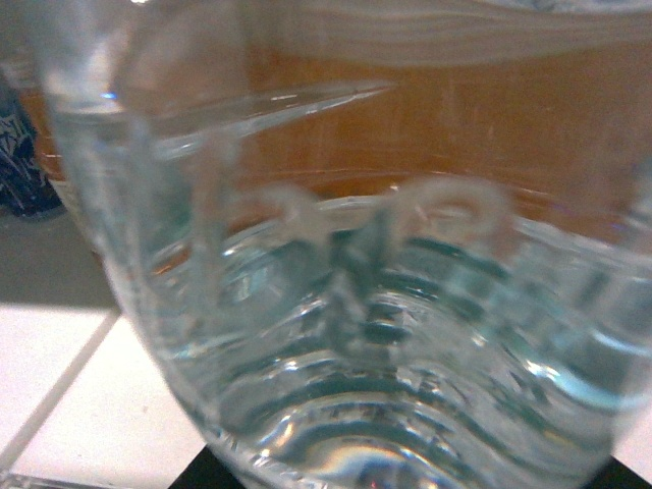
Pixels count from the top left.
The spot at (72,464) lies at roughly 26.0 centimetres from the camera.
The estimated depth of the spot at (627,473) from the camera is 7.3 centimetres.
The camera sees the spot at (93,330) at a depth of 34.8 centimetres.
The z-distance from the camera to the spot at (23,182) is 46.1 centimetres.
